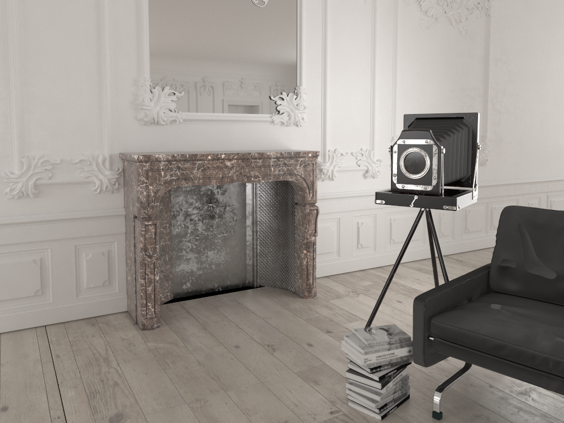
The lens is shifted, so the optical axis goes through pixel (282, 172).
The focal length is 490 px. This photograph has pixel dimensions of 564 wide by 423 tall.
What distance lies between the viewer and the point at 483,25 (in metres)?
5.62

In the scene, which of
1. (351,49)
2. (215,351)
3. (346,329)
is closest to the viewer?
(215,351)

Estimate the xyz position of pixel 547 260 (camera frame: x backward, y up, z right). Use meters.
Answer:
(-2.62, -0.47, 1.43)

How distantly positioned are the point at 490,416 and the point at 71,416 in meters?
2.06

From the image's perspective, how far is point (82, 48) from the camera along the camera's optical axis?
3.53 meters

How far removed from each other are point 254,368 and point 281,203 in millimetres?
1681

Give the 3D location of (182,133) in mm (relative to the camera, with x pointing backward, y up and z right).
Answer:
(-3940, 316, -809)

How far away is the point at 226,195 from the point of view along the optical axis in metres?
4.29

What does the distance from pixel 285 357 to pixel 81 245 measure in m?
1.73

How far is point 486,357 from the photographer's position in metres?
2.13

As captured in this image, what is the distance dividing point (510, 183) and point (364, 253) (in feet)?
7.66

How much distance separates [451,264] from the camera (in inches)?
204

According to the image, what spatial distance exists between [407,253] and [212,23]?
3.10 m

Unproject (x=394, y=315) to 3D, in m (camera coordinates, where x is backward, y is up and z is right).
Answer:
(-3.71, -1.09, 0.86)

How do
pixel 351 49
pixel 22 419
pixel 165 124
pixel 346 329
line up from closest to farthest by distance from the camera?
1. pixel 22 419
2. pixel 346 329
3. pixel 165 124
4. pixel 351 49

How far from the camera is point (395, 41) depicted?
196 inches

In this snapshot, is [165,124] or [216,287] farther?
[216,287]

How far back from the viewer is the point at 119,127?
370cm

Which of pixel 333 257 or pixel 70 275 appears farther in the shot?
pixel 333 257

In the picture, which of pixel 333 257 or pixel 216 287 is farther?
pixel 333 257

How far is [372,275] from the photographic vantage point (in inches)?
188

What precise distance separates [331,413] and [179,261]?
2076mm

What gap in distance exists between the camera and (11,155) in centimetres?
335
